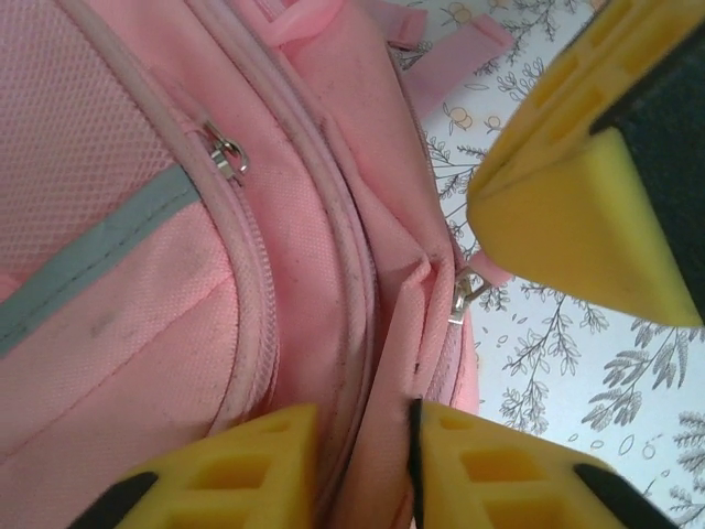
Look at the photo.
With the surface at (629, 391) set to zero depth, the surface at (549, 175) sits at -14.7 centimeters.
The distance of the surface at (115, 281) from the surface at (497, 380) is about 17.3 centimeters.
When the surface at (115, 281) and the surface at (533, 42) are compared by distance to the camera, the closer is the surface at (115, 281).
